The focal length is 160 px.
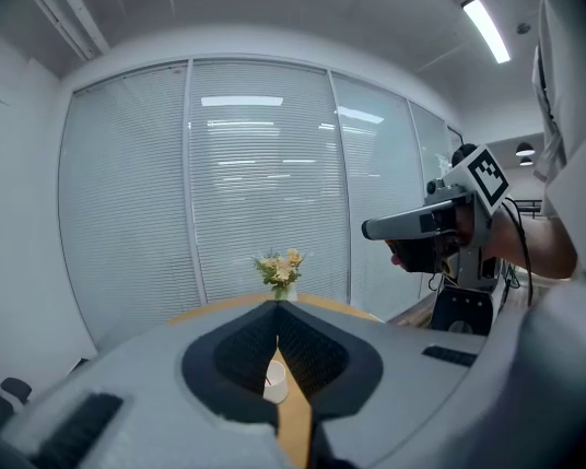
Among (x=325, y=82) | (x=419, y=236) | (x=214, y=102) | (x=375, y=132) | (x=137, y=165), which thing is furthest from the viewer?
(x=375, y=132)

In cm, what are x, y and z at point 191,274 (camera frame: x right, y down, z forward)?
(-63.4, 26.9, 92.7)

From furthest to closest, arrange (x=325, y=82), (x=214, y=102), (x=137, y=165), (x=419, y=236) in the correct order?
(x=325, y=82) → (x=214, y=102) → (x=137, y=165) → (x=419, y=236)

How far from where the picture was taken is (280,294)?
2.020ft

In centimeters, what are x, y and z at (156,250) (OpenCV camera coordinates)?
(-83.9, 11.9, 83.3)

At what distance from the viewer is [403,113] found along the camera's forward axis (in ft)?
4.542

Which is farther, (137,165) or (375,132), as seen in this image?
(375,132)

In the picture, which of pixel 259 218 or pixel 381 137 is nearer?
pixel 259 218

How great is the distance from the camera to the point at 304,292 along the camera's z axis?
1.177 meters

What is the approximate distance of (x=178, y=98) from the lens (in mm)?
728

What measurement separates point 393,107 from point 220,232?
2.029 m

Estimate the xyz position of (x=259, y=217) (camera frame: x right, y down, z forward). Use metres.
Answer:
(-0.208, -0.109, 1.013)

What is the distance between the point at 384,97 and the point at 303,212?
1.530 m

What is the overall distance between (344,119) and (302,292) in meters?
1.381

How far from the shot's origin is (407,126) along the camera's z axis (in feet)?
4.620

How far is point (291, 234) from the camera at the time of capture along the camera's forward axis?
109.4cm

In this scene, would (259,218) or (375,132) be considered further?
(375,132)

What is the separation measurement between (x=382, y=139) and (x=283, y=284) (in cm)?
150.5

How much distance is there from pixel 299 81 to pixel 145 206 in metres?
1.417

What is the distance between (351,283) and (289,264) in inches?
35.19

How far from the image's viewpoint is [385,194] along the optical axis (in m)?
1.335

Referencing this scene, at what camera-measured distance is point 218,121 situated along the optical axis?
84.6 cm

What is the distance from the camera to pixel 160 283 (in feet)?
2.825
